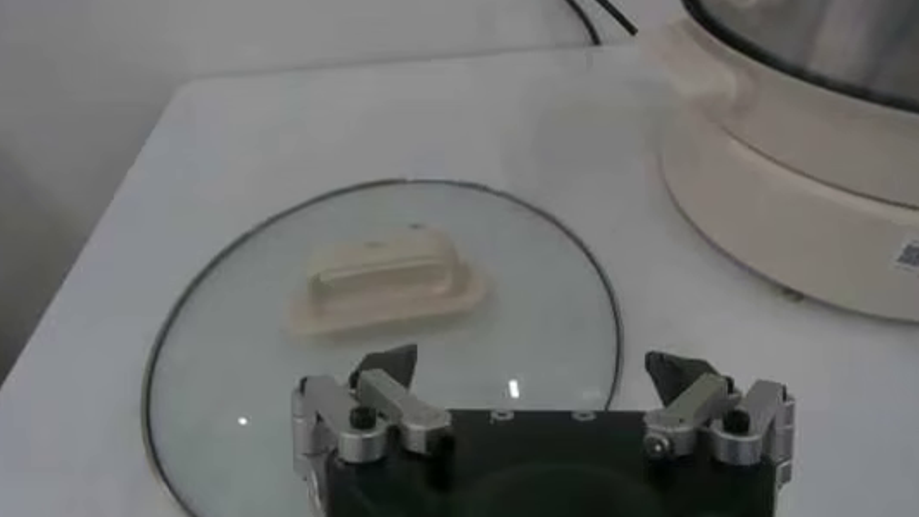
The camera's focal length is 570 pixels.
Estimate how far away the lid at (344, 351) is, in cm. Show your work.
Physical size ≈ 29.2 cm
Edge pixels: (146, 438), (585, 247)
Apparent size = √((585 − 146)² + (438 − 247)²) = 479 px
Depth = focal length × physical size ÷ apparent size = 570 × 29.2 ÷ 479 = 34.7 cm
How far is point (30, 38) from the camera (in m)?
0.544
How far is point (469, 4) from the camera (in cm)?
60.3
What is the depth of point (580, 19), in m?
0.641
